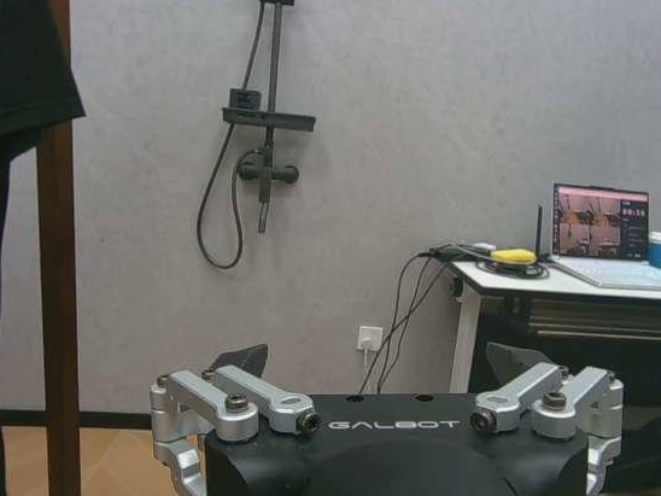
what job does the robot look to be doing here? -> None obvious, gripper looks idle and empty
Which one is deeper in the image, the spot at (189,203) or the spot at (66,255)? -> The more distant is the spot at (189,203).
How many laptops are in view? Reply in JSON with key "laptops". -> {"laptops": 1}
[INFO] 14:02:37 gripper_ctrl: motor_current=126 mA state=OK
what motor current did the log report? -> 126 mA
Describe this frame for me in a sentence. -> A black and silver gripper is in the foreground of a room with a grey wall, a black shower fixture mounted on it, a white-topped desk with an open laptop on the right, and part of someone's dark sleeve on the left.
